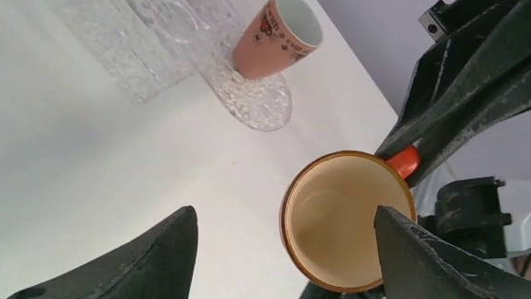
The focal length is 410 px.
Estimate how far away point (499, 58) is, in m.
0.178
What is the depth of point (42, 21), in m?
0.318
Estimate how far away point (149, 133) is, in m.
0.346
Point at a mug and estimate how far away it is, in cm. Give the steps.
Location: (349, 182)
Opposite edges: (350, 150), (350, 291)
Apparent span = 291 - 150 = 141 px
Physical span ≈ 6.3 cm
Depth = focal length · physical span / apparent span = 410 · 6.3 / 141 = 18.3 cm
